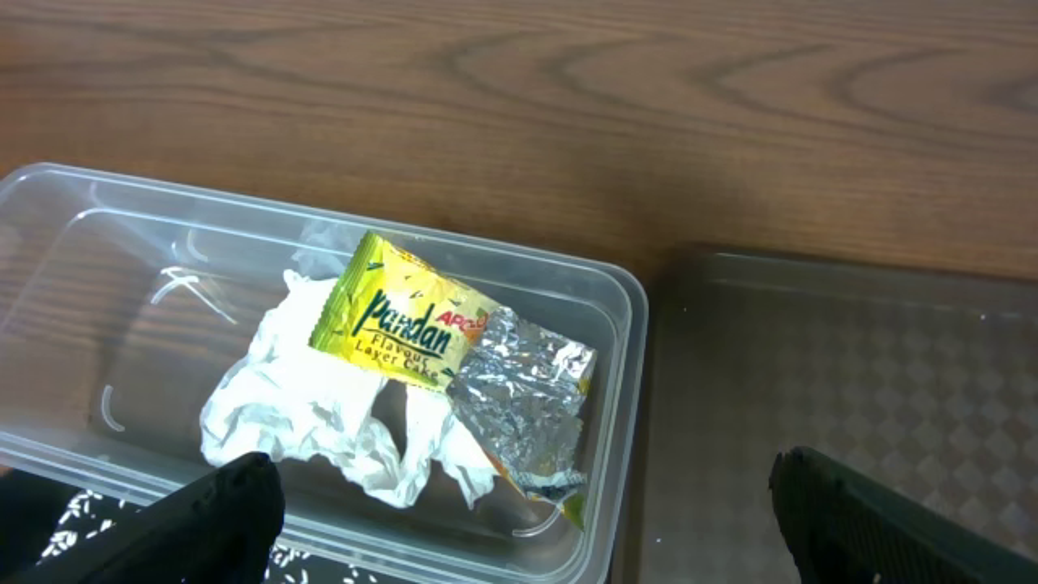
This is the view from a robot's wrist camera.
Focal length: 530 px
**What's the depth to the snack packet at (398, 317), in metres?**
0.241

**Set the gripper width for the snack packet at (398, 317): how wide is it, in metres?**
0.065

